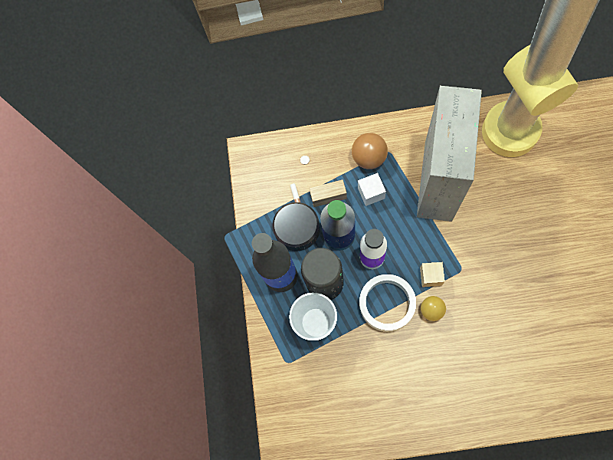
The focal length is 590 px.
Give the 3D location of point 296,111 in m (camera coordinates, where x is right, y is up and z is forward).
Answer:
(-0.038, 0.439, 2.201)

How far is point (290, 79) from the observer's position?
2.241 metres

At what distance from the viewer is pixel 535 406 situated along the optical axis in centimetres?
98.3

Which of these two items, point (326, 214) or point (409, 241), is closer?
point (326, 214)

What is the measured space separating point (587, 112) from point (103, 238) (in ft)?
3.320

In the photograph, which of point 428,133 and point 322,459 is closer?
point 322,459

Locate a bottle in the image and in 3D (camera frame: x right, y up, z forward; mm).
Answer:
(338, 225), at (52, 7, 966)

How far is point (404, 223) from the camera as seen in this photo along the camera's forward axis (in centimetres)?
108.8

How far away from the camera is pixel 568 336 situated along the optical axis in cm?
101.0

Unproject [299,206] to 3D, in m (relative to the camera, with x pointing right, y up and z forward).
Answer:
(-0.012, 0.042, 1.076)

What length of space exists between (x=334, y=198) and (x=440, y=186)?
227mm

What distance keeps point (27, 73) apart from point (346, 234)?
6.198 feet

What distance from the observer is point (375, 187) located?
1.071 metres

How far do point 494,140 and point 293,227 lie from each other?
0.399 m

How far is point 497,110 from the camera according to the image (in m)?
1.099

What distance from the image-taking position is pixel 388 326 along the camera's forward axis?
3.327 ft

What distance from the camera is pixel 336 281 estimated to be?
0.948 m

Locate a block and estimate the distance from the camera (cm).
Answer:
(432, 274), 102.2 cm

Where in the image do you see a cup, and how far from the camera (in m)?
[313,316], 1.050 m

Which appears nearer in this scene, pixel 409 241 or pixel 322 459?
pixel 322 459
